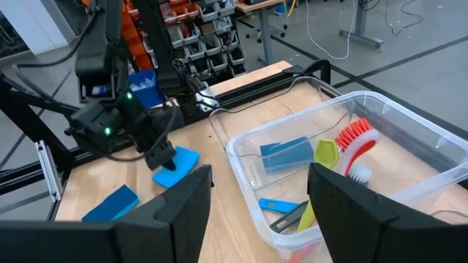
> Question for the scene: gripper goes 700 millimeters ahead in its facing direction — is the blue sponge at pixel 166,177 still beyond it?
Nope
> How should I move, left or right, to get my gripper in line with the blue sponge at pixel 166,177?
left
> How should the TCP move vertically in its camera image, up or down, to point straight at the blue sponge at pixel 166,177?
down
